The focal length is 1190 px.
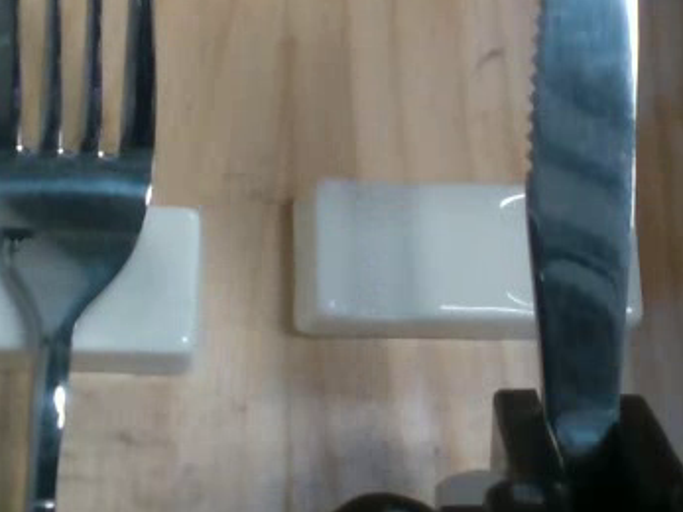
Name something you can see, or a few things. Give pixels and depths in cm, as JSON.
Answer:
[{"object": "knife", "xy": [589, 170], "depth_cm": 16.3}, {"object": "fork", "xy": [63, 249], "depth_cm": 23.7}]

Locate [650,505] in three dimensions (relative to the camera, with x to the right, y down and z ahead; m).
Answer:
(0.038, 0.030, 0.145)

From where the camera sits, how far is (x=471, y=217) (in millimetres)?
267

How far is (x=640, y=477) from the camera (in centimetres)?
15.1

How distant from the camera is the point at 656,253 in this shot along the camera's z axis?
0.951 ft

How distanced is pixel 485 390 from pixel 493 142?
0.062 m

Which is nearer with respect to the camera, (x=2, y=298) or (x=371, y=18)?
(x=2, y=298)

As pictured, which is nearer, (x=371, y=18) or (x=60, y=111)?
(x=60, y=111)

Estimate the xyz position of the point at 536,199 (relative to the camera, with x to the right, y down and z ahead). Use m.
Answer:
(0.027, -0.008, 0.165)

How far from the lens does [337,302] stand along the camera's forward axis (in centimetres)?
25.7

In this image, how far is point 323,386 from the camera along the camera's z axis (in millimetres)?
265

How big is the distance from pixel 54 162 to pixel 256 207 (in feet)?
0.174

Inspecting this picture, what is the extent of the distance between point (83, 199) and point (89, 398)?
0.045 metres

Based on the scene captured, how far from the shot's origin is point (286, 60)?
28.7 centimetres

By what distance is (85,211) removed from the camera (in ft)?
0.779

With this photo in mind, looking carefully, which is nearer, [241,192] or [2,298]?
[2,298]

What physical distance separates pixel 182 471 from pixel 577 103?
0.132 m

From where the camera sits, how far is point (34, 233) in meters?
0.237
